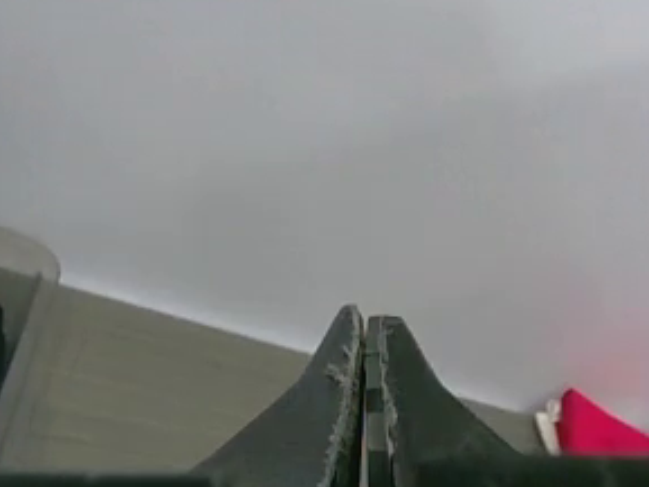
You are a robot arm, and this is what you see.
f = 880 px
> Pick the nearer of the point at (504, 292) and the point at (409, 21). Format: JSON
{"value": "point at (409, 21)"}
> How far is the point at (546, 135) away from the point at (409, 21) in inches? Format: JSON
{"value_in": 7.6}
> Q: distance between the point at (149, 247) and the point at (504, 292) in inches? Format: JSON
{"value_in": 15.6}
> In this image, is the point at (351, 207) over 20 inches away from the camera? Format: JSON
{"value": true}
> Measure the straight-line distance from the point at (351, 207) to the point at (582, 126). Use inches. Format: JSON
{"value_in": 9.7}
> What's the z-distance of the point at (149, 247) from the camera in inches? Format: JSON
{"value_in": 36.7}
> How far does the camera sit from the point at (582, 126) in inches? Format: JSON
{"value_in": 33.8}
